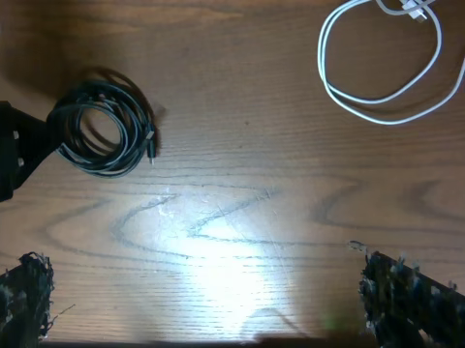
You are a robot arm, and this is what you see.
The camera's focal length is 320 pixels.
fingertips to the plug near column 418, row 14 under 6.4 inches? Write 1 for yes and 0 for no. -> 0
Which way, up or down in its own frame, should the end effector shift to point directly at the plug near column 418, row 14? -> up
